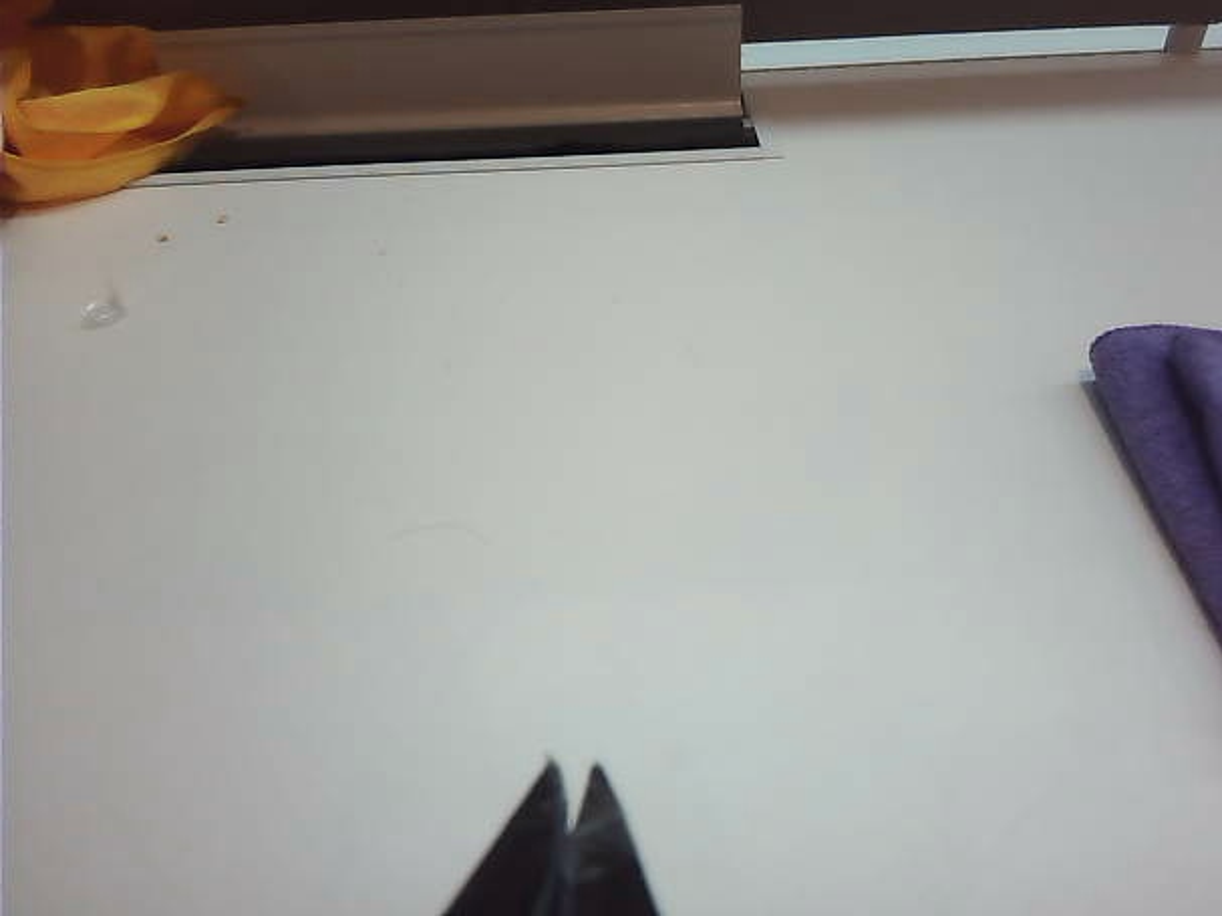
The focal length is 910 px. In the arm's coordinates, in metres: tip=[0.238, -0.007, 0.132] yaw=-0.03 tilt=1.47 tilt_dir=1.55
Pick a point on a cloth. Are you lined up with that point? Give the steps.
Cloth: at (1208, 496)
Spot straight below the gripper: below the picture
Offset right in the picture ≈ 0.162 m
Offset up in the picture ≈ 0.158 m
Picture right, in the arm's axes = (cos(yaw), sin(yaw)) = (cos(-0.03), sin(-0.03)) = (1.000, -0.030)
Picture up, in the arm's axes = (-sin(yaw), cos(yaw)) = (0.030, 1.000)
Move = offset right × picture right + offset up × picture up = 0.162 × (1.000, -0.030) + 0.158 × (0.030, 1.000) = (0.167, 0.153) m
Target = tip + move = (0.238, -0.007) + (0.167, 0.153) = (0.405, 0.146) m
Distance to move = √(0.167² + 0.153²) = 0.226 m
Lined up (within 0.02 m)? 0.226 ≥ 0.02, so no
